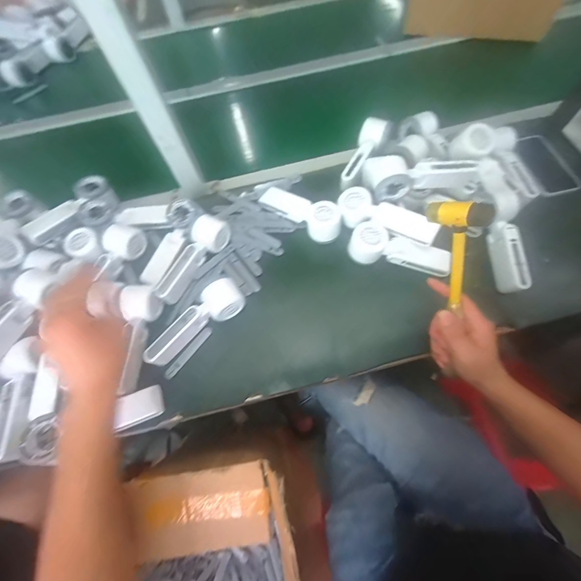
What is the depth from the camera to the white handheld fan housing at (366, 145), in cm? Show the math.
Opposite edges: (376, 117), (345, 188)
True size across the view ≈ 15.2 cm
Apparent size = √((376 − 345)² + (188 − 117)²) = 77 px
Focal length ≈ 290 px
Depth = focal length × true size / apparent size = 290 × 15.2 / 77 = 57.2 cm
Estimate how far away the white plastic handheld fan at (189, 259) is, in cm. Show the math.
Opposite edges: (219, 218), (168, 304)
True size across the view ≈ 16.7 cm
Apparent size = √((219 − 168)² + (304 − 218)²) = 100 px
Depth = focal length × true size / apparent size = 290 × 16.7 / 100 = 48.4 cm
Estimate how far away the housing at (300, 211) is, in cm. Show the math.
Opposite edges: (268, 188), (337, 237)
True size across the view ≈ 15.4 cm
Apparent size = √((337 − 268)² + (237 − 188)²) = 85 px
Depth = focal length × true size / apparent size = 290 × 15.4 / 85 = 52.5 cm
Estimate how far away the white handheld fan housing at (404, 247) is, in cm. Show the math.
Opposite edges: (351, 235), (446, 275)
True size across the view ≈ 17.3 cm
Apparent size = √((446 − 351)² + (275 − 235)²) = 103 px
Depth = focal length × true size / apparent size = 290 × 17.3 / 103 = 48.7 cm
